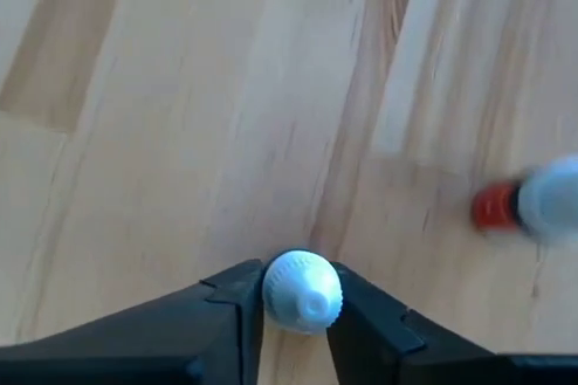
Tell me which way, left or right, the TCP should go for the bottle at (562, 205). Right.
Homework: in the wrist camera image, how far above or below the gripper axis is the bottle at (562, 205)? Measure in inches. 1.2 inches up.
